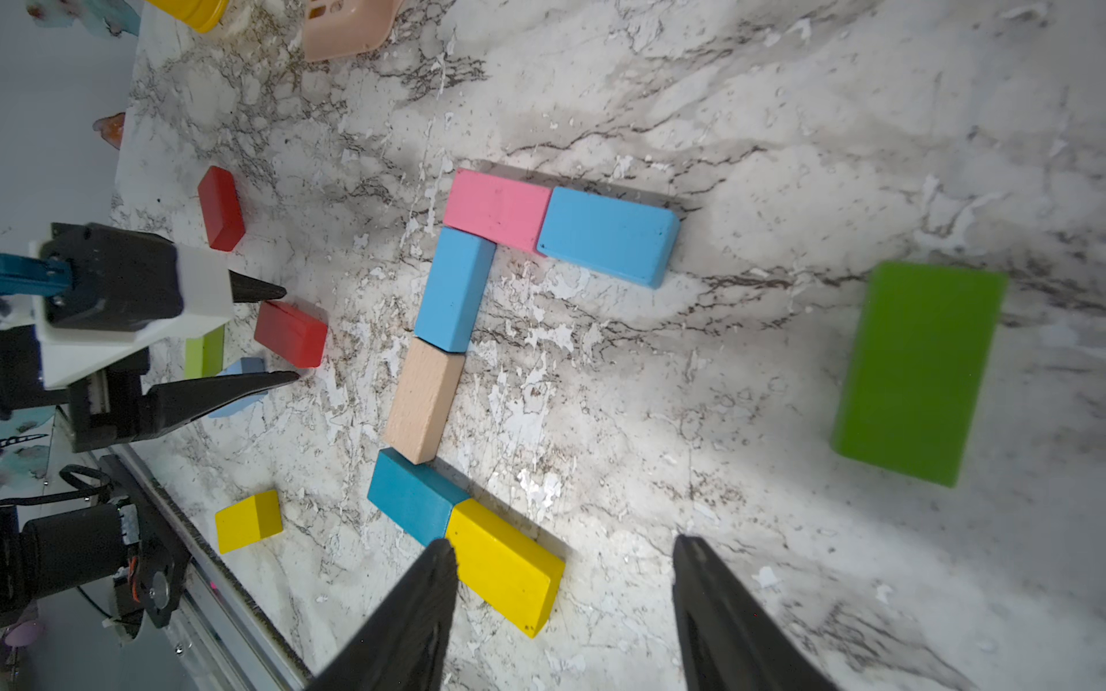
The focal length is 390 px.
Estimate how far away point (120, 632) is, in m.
0.377
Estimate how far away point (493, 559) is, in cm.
18.3
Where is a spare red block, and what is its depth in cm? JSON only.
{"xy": [291, 334], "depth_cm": 26.5}
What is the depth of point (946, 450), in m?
0.115
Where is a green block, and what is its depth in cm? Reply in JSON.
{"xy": [919, 371], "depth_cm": 11.8}
